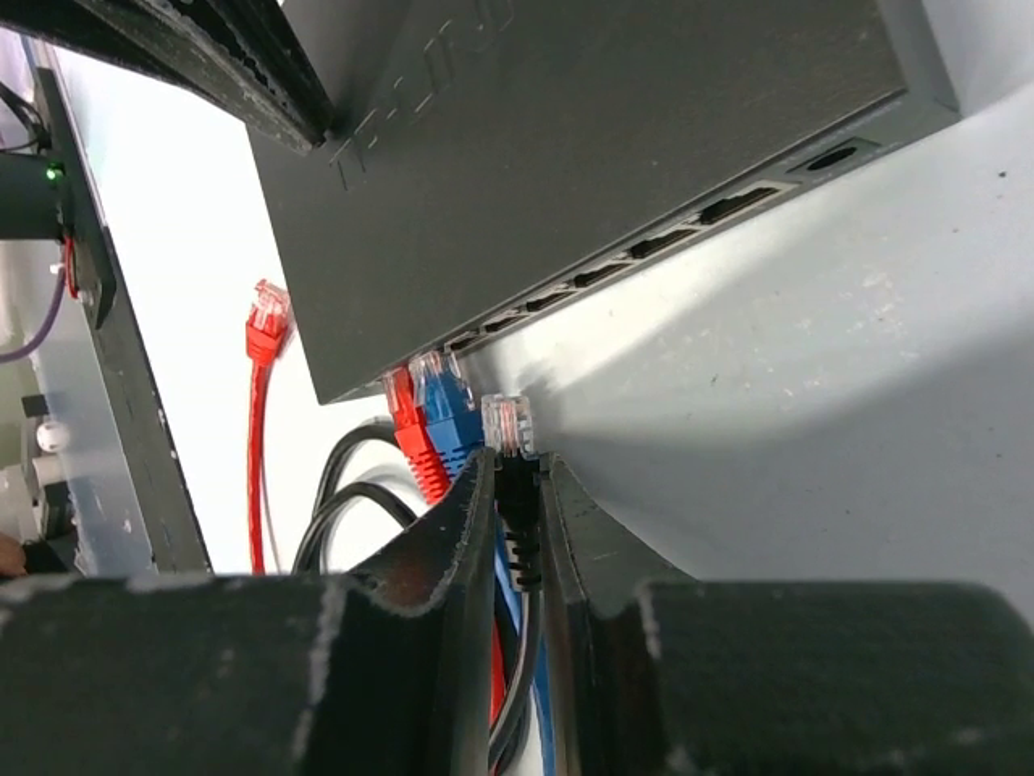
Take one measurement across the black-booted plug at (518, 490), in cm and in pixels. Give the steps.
True span ≈ 4.9 cm
Endpoints: (503, 395), (534, 590)
Apparent span = √((534 - 503)² + (590 - 395)²) = 197 px
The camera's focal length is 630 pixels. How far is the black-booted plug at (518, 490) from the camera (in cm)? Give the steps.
Distance from the camera = focal length × true span / apparent span = 630 × 4.9 / 197 = 15.7 cm
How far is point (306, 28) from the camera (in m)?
0.16
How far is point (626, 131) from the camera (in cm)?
9.9
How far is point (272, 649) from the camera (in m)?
0.03
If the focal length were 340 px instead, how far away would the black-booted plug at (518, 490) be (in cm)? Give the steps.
Distance from the camera = focal length × true span / apparent span = 340 × 4.9 / 197 = 8.5 cm
